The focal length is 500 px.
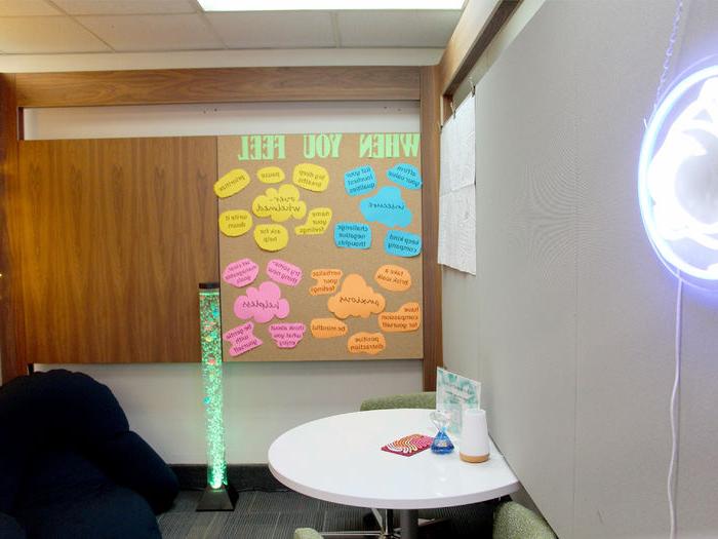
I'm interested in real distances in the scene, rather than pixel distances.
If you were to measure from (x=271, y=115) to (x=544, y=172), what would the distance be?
2092 millimetres

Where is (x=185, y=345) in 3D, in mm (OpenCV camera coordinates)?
(-1019, 445, 2949)

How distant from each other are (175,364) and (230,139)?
1.38 meters

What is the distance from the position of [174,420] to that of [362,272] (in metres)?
1.46

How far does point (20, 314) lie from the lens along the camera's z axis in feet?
9.70

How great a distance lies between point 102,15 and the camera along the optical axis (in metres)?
2.49

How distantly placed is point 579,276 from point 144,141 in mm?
2638

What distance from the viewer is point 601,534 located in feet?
3.15

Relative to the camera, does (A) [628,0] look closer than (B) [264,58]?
Yes

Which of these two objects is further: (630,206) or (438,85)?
(438,85)

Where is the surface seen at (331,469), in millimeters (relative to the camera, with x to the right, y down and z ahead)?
(-87, 638, 1605)

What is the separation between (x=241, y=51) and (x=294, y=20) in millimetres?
538

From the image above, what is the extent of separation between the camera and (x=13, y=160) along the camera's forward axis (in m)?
2.92

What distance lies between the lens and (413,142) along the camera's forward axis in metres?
2.89

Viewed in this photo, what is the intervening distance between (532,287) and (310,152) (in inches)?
73.6

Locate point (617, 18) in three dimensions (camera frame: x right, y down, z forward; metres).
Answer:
(0.45, -0.43, 0.87)

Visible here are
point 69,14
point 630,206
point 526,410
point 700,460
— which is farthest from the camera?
point 69,14

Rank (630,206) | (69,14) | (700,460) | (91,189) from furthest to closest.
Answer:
(91,189)
(69,14)
(630,206)
(700,460)

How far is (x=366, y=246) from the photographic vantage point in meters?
2.90

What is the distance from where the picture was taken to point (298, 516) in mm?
2684

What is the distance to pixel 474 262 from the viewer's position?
2.00m

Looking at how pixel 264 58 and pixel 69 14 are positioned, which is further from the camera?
pixel 264 58

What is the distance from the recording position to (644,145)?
2.49 ft
